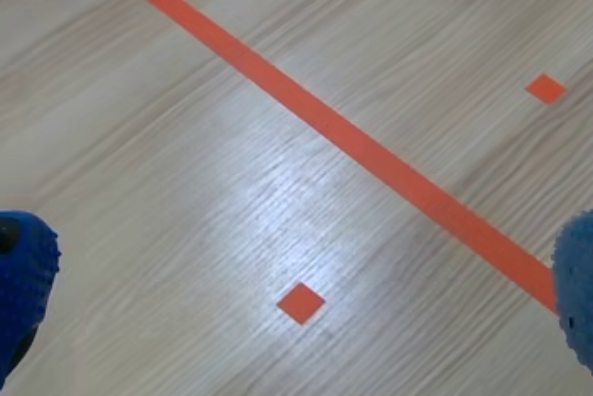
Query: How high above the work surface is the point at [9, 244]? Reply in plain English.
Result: Its height is 26.9 centimeters.
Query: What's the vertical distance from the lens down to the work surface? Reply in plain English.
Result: The camera is at 35.0 centimeters.
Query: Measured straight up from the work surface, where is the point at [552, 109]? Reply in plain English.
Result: Its height is 0.0 centimeters.
